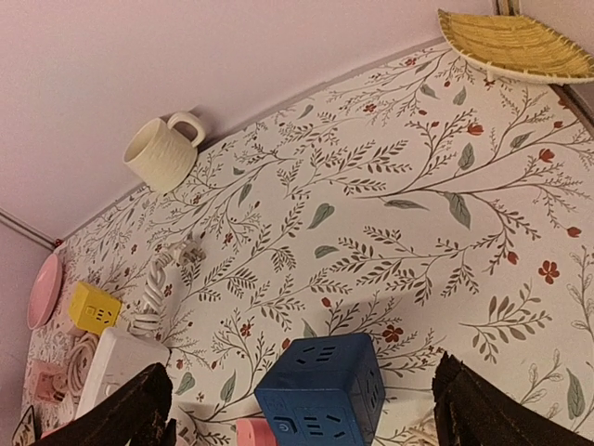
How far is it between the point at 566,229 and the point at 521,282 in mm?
58

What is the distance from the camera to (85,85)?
0.395 m

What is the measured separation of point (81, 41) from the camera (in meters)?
0.333

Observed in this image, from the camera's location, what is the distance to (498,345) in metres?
0.175

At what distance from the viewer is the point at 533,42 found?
10.30 inches

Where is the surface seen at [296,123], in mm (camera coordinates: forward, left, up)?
(398, 2, 127)

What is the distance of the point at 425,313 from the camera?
21.4 centimetres

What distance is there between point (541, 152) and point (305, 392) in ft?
0.870

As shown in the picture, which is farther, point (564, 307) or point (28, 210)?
point (28, 210)

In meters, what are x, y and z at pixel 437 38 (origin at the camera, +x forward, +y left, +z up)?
(0.356, -0.191, 0.250)

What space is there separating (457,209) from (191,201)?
0.345m

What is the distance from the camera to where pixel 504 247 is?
0.204 meters

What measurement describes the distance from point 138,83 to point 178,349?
15.10 inches

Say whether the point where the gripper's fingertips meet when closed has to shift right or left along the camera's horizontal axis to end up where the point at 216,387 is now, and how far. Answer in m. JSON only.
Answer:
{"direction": "left", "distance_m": 0.080}

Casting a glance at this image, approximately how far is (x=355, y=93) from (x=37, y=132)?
57.8cm

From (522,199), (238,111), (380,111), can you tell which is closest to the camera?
(522,199)

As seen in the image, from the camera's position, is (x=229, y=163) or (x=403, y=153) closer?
(x=403, y=153)

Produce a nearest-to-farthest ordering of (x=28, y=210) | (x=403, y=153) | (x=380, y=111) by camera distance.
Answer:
(x=403, y=153) < (x=380, y=111) < (x=28, y=210)

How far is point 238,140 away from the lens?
44.8 centimetres

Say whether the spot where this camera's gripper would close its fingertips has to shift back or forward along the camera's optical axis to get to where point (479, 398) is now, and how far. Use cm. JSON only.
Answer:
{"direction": "back", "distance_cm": 2.9}

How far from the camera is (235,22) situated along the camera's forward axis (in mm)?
355

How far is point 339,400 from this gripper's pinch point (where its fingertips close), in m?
0.066

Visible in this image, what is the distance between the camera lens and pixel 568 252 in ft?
0.570

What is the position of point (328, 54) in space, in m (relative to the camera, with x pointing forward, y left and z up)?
(0.403, -0.042, 0.235)

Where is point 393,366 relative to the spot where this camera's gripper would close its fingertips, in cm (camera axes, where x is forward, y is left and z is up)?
(11.4, -6.8, -5.3)

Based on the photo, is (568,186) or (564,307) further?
(568,186)

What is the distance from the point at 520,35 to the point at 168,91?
1.635 ft
